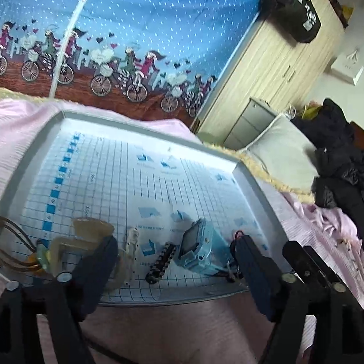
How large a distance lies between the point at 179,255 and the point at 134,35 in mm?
831

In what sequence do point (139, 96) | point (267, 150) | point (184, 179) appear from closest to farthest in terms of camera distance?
point (184, 179) < point (267, 150) < point (139, 96)

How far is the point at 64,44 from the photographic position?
0.547m

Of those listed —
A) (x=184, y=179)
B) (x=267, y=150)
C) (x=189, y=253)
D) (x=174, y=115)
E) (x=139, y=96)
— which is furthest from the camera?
(x=174, y=115)

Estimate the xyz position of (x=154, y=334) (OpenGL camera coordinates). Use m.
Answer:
(-0.023, -0.130, -0.129)

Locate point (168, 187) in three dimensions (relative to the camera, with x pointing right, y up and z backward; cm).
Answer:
(-1.9, -0.8, -27.3)

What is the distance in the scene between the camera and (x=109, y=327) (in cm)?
11.7

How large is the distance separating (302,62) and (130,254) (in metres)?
1.448

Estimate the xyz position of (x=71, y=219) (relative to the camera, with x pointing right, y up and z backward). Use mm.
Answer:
(-109, -36, -168)

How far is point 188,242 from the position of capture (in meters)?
0.191

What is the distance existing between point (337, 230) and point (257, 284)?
1.909ft

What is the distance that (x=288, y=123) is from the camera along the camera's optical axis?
0.769m

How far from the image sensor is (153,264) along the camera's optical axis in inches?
7.06

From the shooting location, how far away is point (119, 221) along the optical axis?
19.6 centimetres

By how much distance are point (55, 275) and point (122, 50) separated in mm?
844

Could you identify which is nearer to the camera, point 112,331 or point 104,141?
point 112,331

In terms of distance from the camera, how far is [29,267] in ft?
0.339

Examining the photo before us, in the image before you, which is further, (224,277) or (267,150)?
(267,150)

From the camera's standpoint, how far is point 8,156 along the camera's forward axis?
16.5 cm

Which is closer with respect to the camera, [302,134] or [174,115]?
[302,134]

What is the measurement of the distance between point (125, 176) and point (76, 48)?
2.421ft

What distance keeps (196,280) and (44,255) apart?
0.149m

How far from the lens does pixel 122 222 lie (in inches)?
7.73
